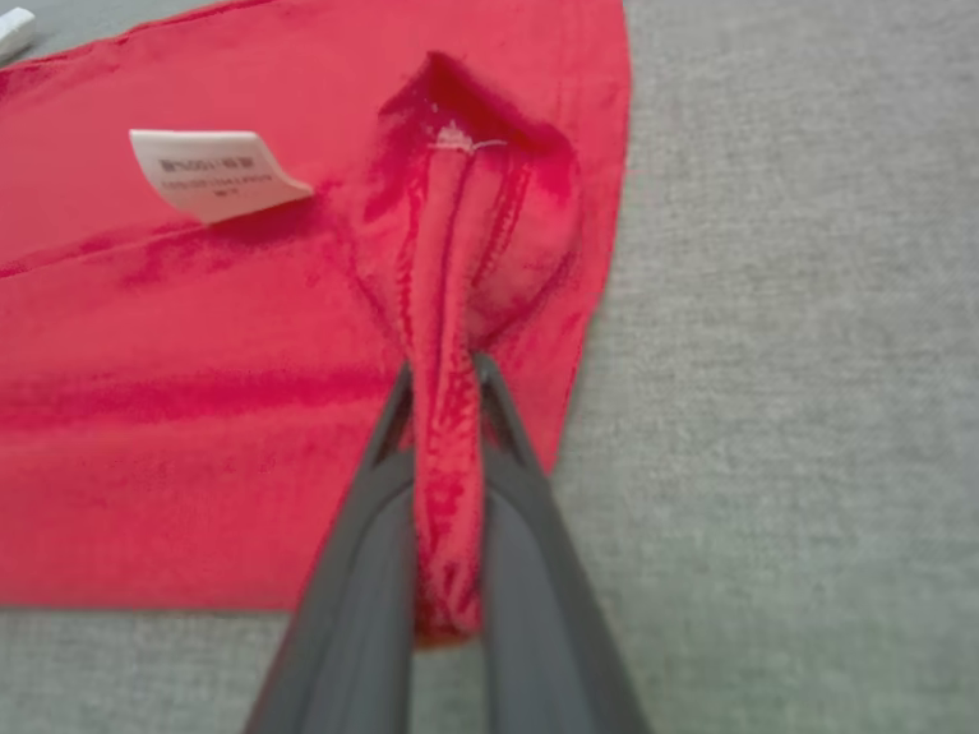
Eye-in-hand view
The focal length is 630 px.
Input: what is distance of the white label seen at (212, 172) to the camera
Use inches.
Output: 5.5 in, roughly.
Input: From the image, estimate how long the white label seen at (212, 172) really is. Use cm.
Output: About 3.3 cm.
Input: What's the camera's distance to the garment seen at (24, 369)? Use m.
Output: About 0.145 m.
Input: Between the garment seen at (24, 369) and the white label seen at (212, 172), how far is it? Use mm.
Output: 65 mm
